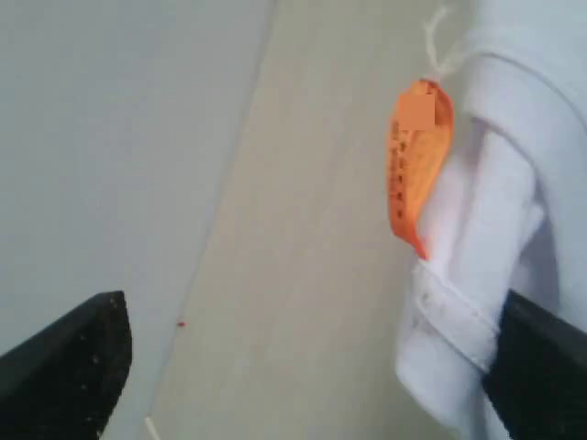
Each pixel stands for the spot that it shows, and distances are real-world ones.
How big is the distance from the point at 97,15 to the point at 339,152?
182mm

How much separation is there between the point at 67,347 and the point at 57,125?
260mm

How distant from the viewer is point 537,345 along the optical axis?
8.9 cm

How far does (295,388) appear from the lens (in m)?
0.33

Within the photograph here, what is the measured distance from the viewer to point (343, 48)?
0.30m

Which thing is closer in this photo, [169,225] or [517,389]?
[517,389]

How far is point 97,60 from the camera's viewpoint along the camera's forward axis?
1.014 ft

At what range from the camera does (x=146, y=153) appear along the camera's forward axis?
0.36m

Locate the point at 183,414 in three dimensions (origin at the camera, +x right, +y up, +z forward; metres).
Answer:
(-0.104, -0.207, 0.439)

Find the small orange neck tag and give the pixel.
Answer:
(417, 156)

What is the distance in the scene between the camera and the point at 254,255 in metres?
0.37

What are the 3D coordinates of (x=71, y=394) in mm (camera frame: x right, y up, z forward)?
(-45, -40, 92)

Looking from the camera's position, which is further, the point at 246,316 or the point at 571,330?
the point at 246,316

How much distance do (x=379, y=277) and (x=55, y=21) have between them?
10.08 inches

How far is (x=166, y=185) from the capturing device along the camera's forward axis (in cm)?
38.1

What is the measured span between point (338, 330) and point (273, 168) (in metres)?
0.13

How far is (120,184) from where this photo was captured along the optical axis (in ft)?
1.17
